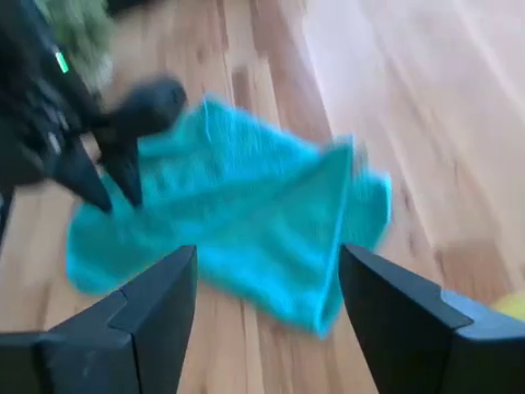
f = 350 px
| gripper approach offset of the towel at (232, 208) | 0.198m |
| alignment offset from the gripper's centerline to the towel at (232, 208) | left: 0.013m and down: 0.064m |
